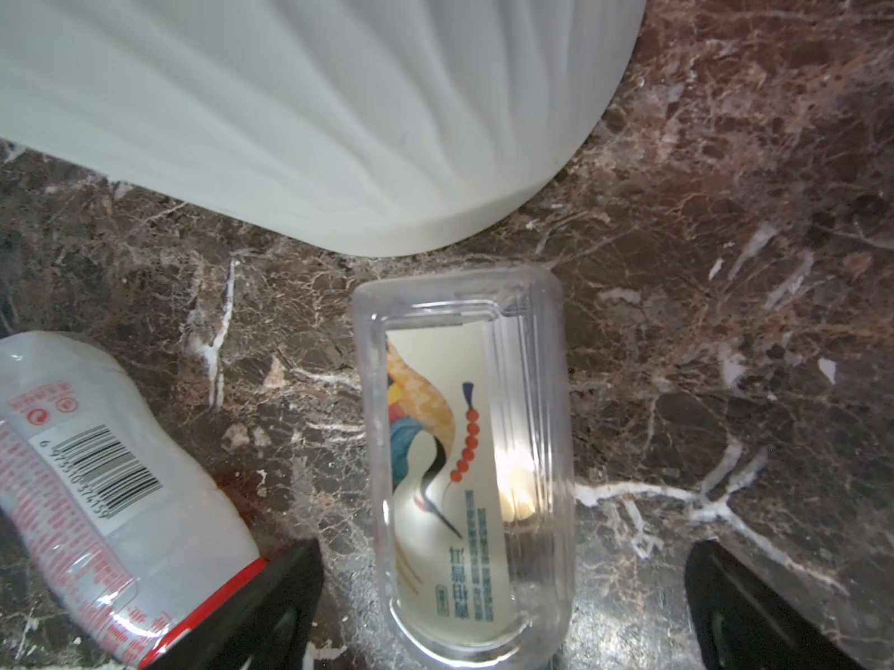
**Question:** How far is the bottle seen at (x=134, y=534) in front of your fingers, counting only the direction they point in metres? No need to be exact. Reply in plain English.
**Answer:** Along the gripper's pointing direction, the bottle seen at (x=134, y=534) lies ahead of the fingertips by 0.03 metres.

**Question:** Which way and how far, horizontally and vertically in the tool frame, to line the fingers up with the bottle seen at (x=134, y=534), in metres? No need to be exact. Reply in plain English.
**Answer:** Aligning the claw with the bottle seen at (x=134, y=534) in the end effector's frame takes 0.14 metres left and 0.03 metres down.

